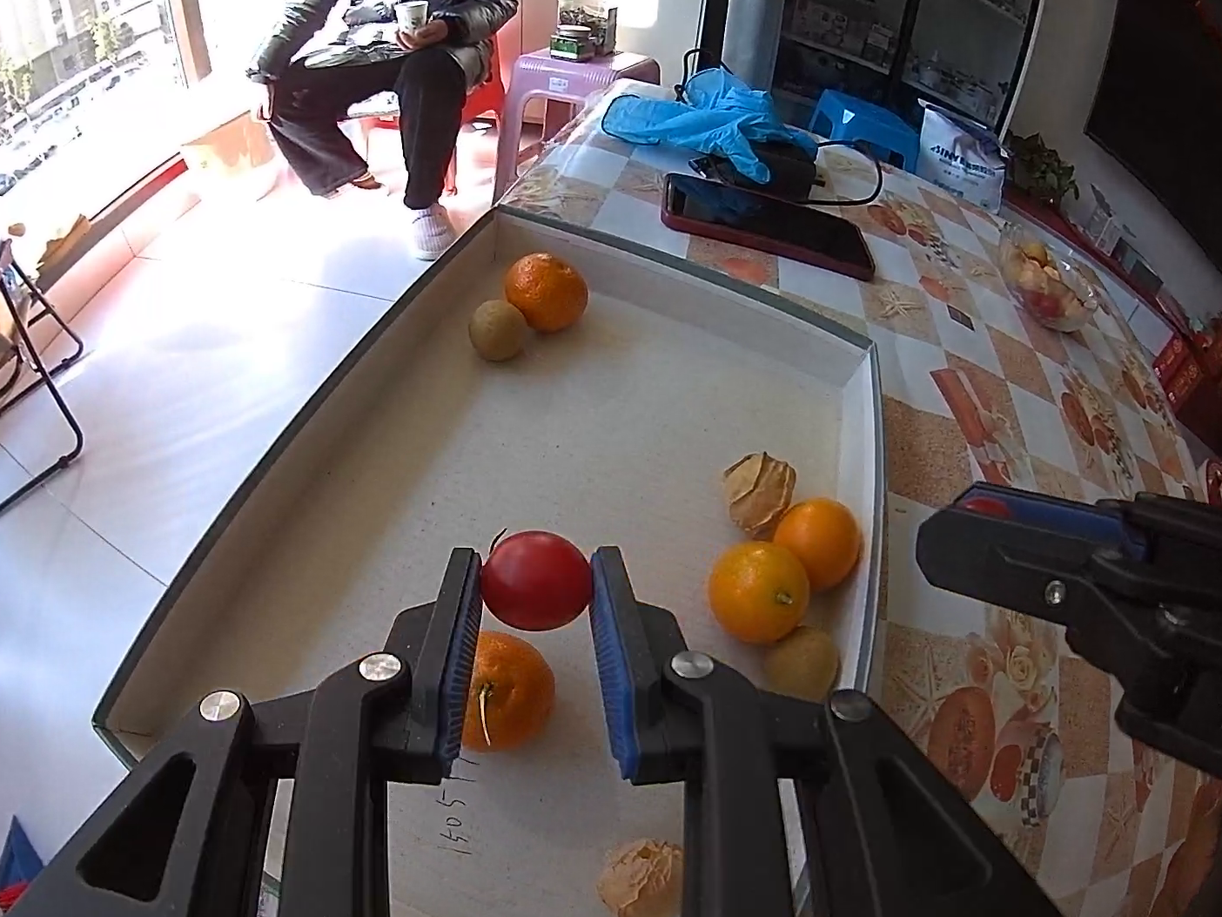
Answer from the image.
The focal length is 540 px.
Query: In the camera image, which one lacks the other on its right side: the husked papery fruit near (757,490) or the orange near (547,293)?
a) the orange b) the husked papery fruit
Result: b
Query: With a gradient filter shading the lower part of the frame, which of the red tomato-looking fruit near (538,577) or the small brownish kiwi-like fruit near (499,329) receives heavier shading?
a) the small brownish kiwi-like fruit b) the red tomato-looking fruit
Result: b
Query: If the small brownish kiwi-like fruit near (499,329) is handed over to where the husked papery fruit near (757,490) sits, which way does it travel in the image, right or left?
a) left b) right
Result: b
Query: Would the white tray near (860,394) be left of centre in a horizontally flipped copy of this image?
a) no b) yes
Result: b
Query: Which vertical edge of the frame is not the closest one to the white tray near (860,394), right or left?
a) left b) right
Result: a
